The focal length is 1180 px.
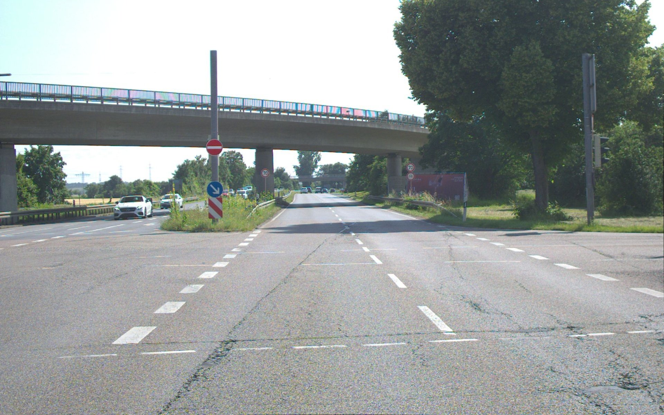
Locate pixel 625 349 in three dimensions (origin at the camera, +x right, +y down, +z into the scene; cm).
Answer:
(280, 138, 1123)

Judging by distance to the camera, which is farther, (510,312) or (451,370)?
(510,312)

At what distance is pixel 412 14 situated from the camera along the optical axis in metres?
52.7

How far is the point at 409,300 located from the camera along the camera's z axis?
52.8 feet

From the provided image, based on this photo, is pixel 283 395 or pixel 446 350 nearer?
pixel 283 395

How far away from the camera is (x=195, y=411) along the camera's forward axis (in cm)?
810

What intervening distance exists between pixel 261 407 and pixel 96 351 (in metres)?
3.32

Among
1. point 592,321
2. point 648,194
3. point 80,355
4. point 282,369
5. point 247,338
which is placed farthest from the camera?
point 648,194

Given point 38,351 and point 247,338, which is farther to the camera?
point 247,338

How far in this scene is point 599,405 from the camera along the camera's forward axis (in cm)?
840

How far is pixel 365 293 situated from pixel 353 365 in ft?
23.0

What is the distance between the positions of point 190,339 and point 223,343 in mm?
430

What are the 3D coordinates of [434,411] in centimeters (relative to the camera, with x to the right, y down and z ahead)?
(71, 140, 803)

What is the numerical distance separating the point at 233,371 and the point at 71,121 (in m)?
66.2

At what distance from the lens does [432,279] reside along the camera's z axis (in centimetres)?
1988

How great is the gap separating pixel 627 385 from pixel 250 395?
116 inches

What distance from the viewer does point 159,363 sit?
10332 millimetres

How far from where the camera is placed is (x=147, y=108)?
7453 centimetres

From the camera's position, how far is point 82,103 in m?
69.8

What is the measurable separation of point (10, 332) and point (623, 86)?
41416mm

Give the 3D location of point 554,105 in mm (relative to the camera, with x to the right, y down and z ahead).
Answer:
(9436, -4072, 49851)

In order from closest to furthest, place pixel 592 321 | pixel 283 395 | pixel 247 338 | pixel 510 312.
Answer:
1. pixel 283 395
2. pixel 247 338
3. pixel 592 321
4. pixel 510 312

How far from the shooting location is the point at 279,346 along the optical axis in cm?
1140
